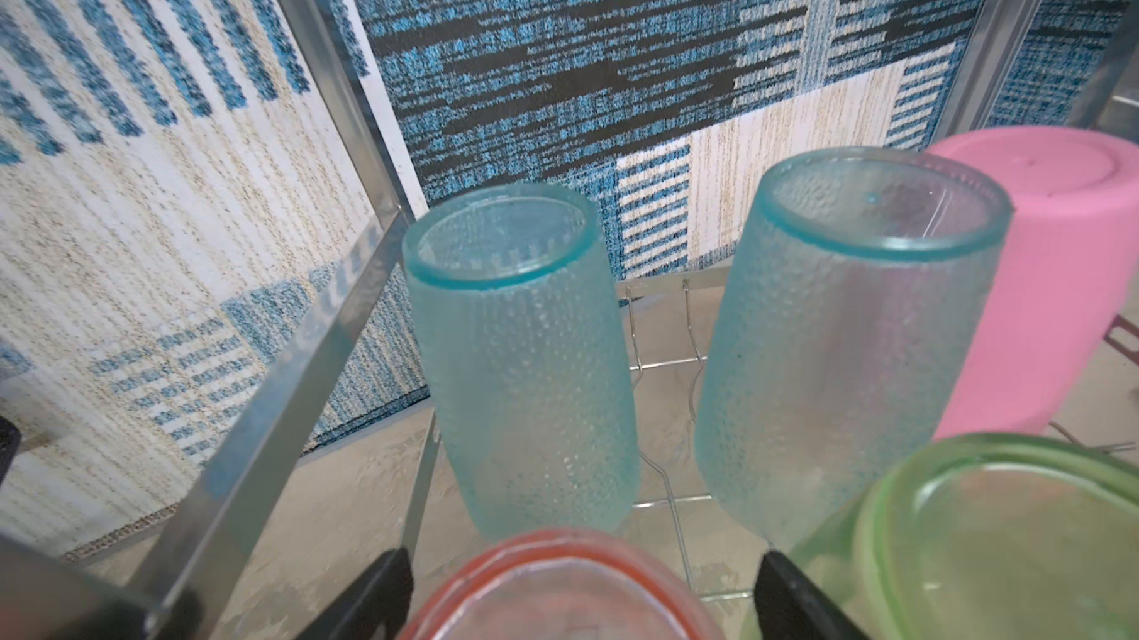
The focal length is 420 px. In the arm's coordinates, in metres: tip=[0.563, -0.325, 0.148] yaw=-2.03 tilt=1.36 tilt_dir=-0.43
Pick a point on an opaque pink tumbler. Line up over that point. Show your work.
Opaque pink tumbler: at (1079, 180)
Where the gripper would land: (576, 577)
Gap right in the picture ≈ 0.158 m
Gap up in the picture ≈ 0.082 m
Picture right, in the arm's axes = (cos(yaw), sin(yaw)) = (cos(-2.03), sin(-2.03)) = (-0.443, -0.896)
Picture up, in the arm's axes = (-sin(yaw), cos(yaw)) = (0.896, -0.443)
Move = gap right * picture right + gap up * picture up = 0.158 * (-0.443, -0.896) + 0.082 * (0.896, -0.443) = (0.003, -0.178) m
New position = tip + move = (0.563, -0.325) + (0.003, -0.178) = (0.566, -0.503) m
Length of the move = sqrt(0.003^2 + (-0.178)^2) = 0.178 m
Already lined up (within 0.02 m)? 0.178 >= 0.02, so no
